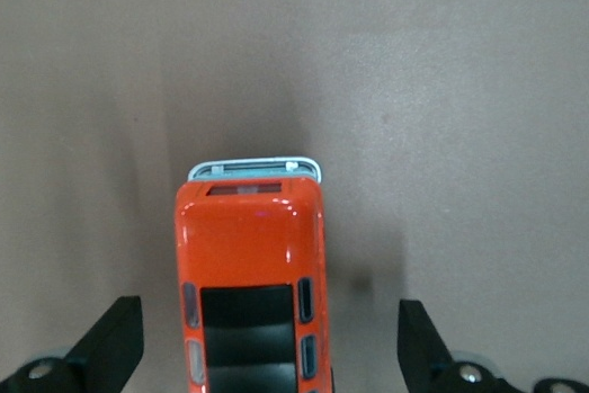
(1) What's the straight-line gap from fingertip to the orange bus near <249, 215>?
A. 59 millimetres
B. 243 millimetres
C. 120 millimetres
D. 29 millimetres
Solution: A.
